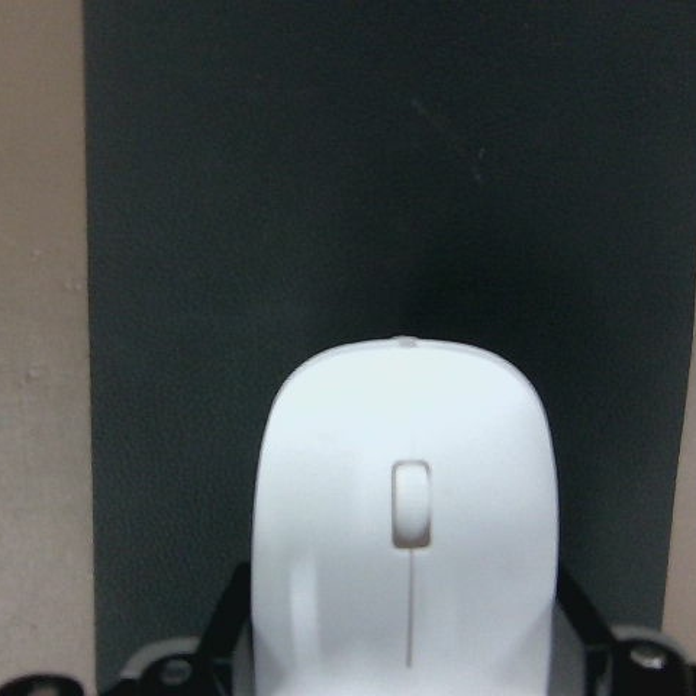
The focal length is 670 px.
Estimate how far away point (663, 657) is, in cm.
10.7
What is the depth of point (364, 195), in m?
0.175
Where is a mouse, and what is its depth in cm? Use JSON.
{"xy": [403, 544], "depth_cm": 12.5}
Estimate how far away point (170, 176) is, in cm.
17.3
